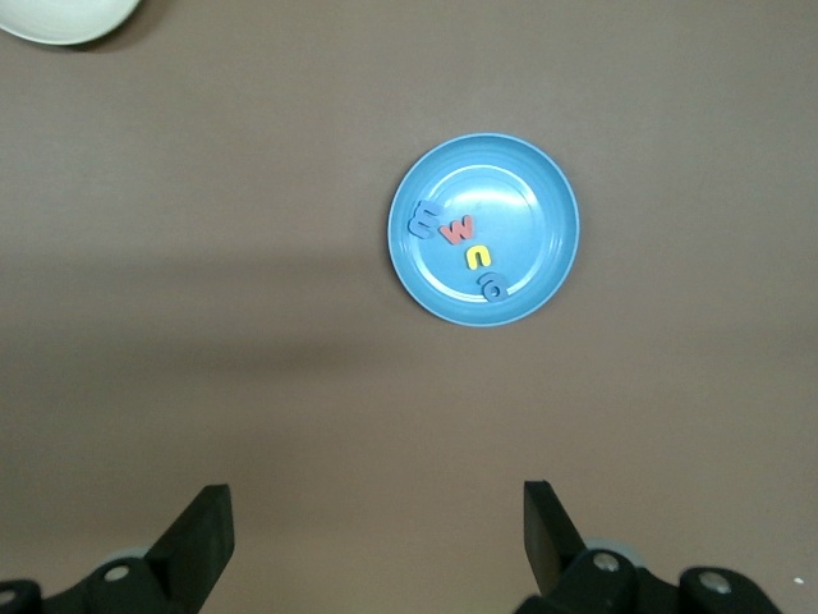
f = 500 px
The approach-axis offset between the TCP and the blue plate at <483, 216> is 37.7 centimetres.
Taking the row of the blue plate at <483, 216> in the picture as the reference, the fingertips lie below it.
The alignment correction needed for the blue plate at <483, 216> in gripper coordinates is 9.1 centimetres to the right and 11.5 centimetres up.
